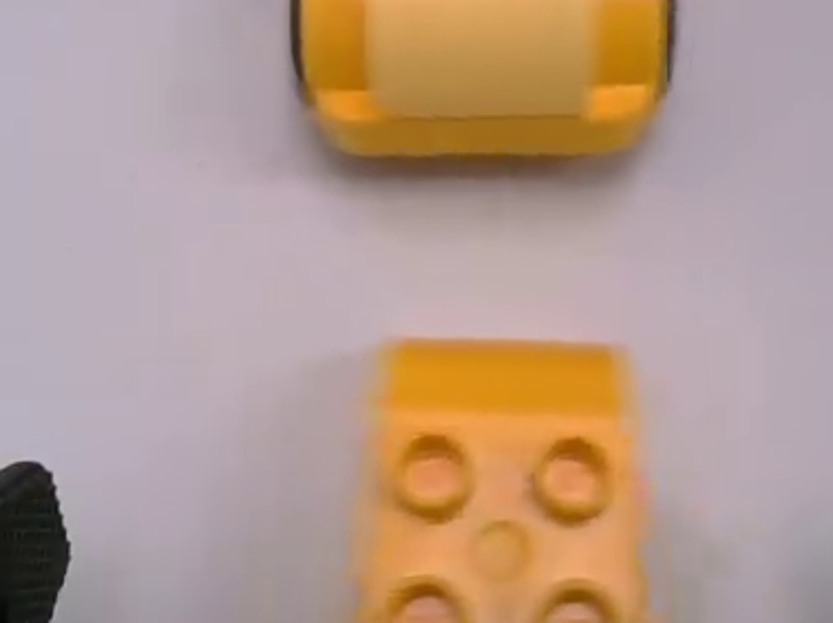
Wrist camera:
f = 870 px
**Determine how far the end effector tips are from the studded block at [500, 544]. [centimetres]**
The studded block at [500, 544] is 0.4 centimetres away.

